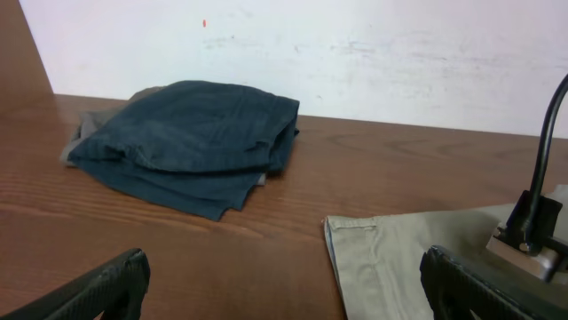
Q: Would you mind estimating how wide the fabric at (188, 147) is? Round it.
A: Around 10 in
